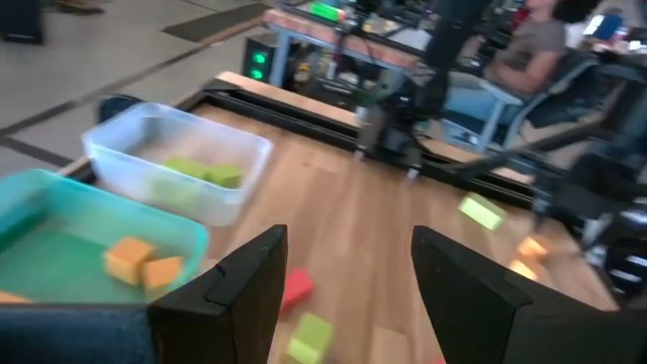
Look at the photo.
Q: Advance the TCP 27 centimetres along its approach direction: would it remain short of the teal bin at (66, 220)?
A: No
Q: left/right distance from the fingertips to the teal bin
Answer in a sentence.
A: Measured sideways from the fingers, the position of the teal bin is 27.6 centimetres to the left.
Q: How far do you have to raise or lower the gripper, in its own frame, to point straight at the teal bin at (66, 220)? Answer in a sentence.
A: For the arm to point straight at the teal bin at (66, 220), its up/down shift in the end effector's frame is 9.2 centimetres down.
